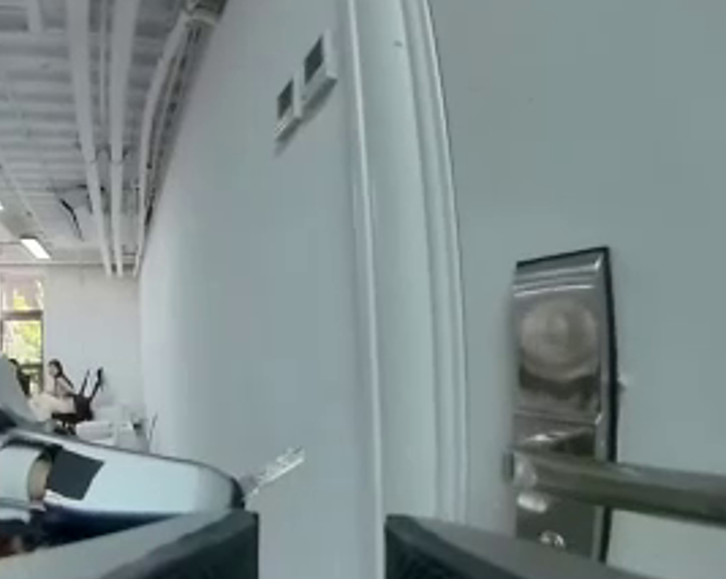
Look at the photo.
<question>Is pixel <558, 150> at a shallower depth than pixel <648, 515>? Return a boolean.</question>
<answer>false</answer>
<question>What is the depth value of pixel <615, 294>? (Unit: mm) Tell me briefly.</question>
<answer>Around 220 mm.</answer>
<question>Estimate depth: pixel <553, 63>. (Unit: mm) Answer in a sentence.</question>
<answer>It's about 247 mm away.</answer>
<question>Which one is closer up, pixel <629, 286> or pixel <447, 487>? Tell me briefly.</question>
<answer>Closer: pixel <629, 286></answer>
<question>Please report the distance between the lens and pixel <667, 286>. (Unit: mm) Tell me briefly.</question>
<answer>195 mm or so.</answer>
<question>What is the Euclidean distance between pixel <648, 515> and pixel <629, 286>? (Unit: mm) Answer in a sentence.</question>
<answer>They're about 129 mm apart.</answer>
